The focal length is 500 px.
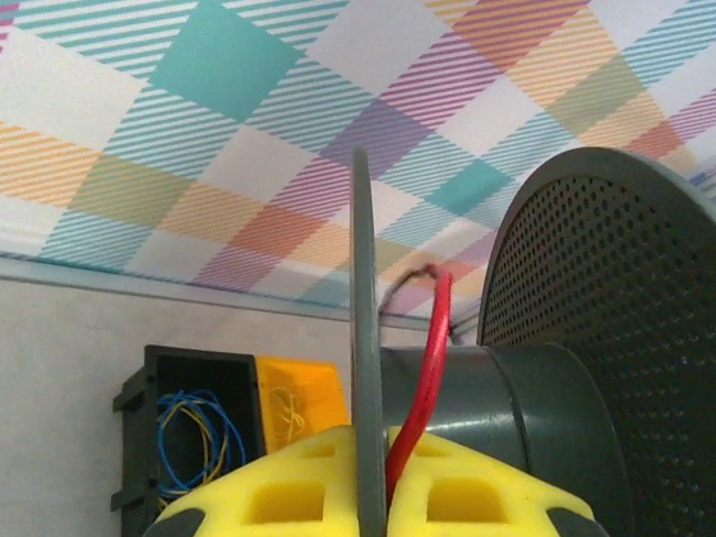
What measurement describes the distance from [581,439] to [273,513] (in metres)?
0.084

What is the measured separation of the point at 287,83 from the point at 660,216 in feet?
1.204

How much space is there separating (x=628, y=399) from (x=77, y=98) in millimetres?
418

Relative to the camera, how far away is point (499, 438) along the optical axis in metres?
0.122

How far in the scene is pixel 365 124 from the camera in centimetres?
48.7

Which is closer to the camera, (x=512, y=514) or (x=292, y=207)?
(x=512, y=514)

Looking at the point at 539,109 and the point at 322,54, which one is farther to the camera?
the point at 539,109

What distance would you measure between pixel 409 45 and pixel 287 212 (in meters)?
0.239

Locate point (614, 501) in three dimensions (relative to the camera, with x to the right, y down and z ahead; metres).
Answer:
(0.061, 0.055, 0.117)

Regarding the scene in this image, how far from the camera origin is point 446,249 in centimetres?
76.6

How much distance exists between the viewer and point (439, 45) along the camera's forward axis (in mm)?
425

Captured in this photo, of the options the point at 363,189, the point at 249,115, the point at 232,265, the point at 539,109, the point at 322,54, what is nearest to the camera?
the point at 363,189

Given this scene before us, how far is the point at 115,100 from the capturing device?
0.393 metres

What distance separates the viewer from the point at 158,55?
0.369 m

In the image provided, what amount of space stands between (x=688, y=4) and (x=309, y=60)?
35.7 cm

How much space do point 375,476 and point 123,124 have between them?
1.402ft

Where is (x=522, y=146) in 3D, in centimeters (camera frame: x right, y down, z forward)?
(19.4, -14.4, 58.2)

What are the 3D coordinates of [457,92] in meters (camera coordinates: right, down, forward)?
(0.096, -0.170, 0.479)

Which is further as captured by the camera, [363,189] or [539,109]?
[539,109]

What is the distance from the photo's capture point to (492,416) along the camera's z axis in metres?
0.125

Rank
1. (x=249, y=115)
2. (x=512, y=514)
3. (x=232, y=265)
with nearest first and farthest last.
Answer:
(x=512, y=514)
(x=249, y=115)
(x=232, y=265)

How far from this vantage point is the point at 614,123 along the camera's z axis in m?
0.586

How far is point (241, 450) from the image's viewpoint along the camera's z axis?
0.506m
